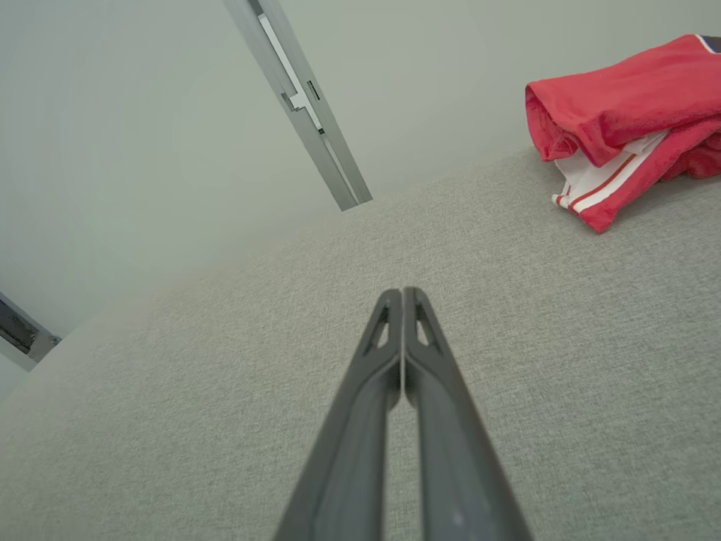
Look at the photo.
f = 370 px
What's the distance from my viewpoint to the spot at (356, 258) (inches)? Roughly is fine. Roughly 14 inches from the viewpoint.
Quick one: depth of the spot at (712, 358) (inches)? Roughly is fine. I'd estimate 6 inches.
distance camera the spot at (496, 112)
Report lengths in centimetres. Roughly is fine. Approximately 68 centimetres.
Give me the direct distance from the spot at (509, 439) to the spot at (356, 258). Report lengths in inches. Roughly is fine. Looks like 9 inches.
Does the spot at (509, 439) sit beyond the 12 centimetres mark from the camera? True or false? True
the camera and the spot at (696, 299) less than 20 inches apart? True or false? True
